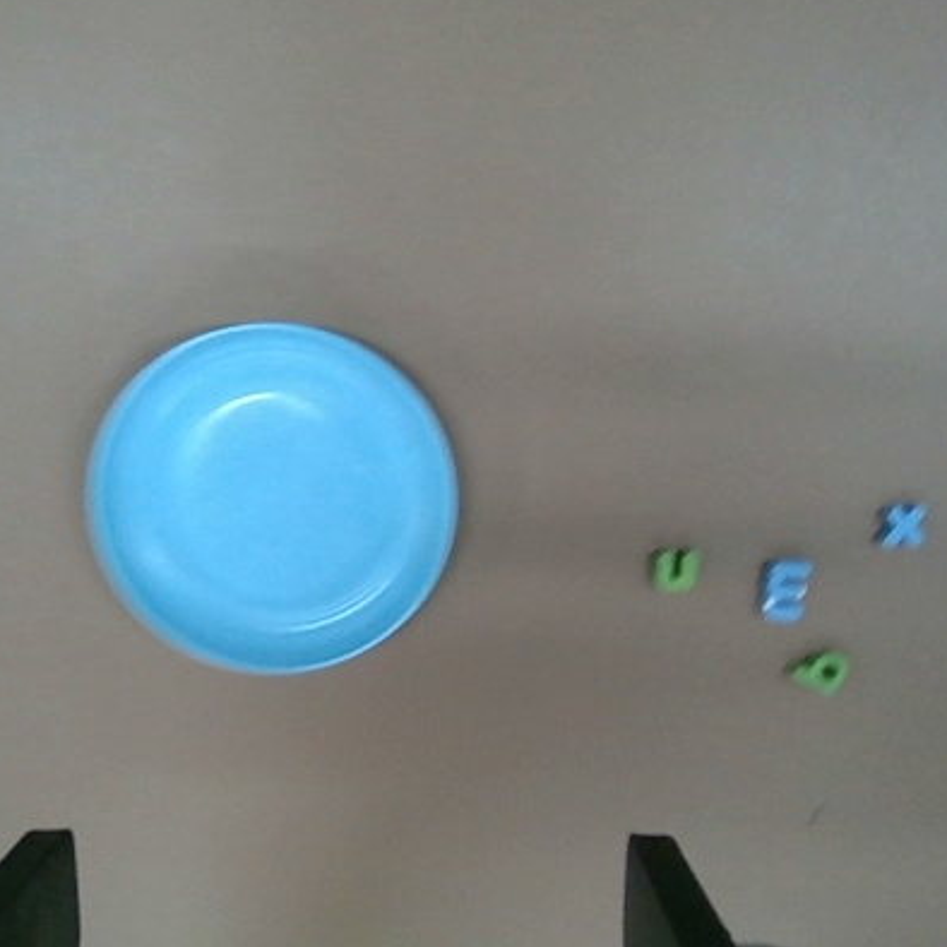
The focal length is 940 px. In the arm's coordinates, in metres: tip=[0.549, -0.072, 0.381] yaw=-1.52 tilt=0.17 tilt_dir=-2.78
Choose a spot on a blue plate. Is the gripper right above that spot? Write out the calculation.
Blue plate: pixel (270, 481)
Where the gripper would land: (354, 477)
Offset right in the image ≈ -0.048 m
Offset up in the image ≈ -0.002 m
Image right, in the arm's axes = (cos(yaw), sin(yaw)) = (cos(-1.52), sin(-1.52)) = (0.051, -0.999)
Image up, in the arm's axes = (-sin(yaw), cos(yaw)) = (0.999, 0.051)
Move = offset right × image right + offset up × image up = -0.048 × (0.051, -0.999) + (-0.002) × (0.999, 0.051) = (-0.004, 0.048) m
Target = tip + move = (0.549, -0.072) + (-0.004, 0.048) = (0.545, -0.024) m
Length of the move = √((-0.004)² + 0.048²) = 0.048 m
Lined up (within 0.02 m)? 0.048 ≥ 0.02, so no
